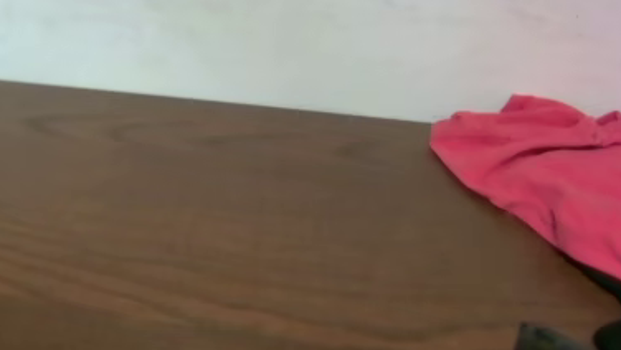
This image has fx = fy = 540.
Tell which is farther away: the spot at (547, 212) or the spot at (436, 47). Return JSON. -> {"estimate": "spot at (436, 47)"}
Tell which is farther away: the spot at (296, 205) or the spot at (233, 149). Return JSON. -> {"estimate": "spot at (233, 149)"}
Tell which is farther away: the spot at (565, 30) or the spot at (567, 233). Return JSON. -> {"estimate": "spot at (565, 30)"}
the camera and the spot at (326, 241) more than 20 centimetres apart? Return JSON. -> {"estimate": true}
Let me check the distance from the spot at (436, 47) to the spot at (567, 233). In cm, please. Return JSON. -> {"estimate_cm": 24.4}
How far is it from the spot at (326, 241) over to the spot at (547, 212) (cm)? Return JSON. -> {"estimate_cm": 18.2}
